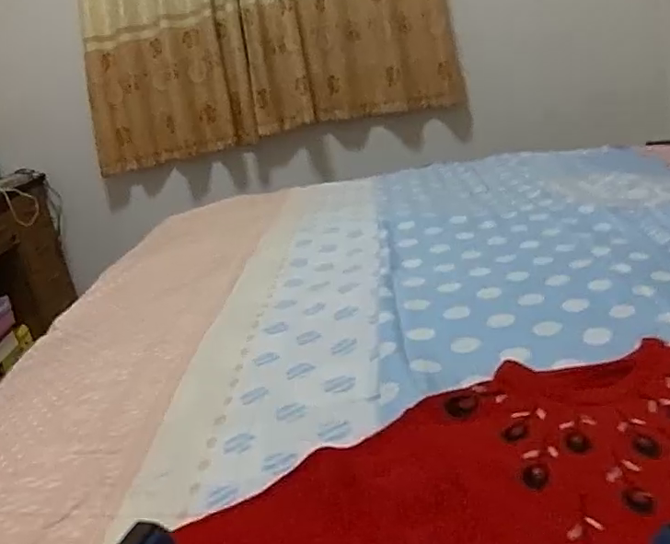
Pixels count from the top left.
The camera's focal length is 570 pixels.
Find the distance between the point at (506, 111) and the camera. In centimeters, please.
216.6 cm

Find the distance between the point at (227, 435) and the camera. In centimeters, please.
49.3 cm

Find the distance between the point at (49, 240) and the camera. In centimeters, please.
226.4 cm

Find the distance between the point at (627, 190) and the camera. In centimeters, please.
95.8 cm

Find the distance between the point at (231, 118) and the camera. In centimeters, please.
216.8 cm

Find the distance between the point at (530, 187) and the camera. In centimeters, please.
110.3 cm

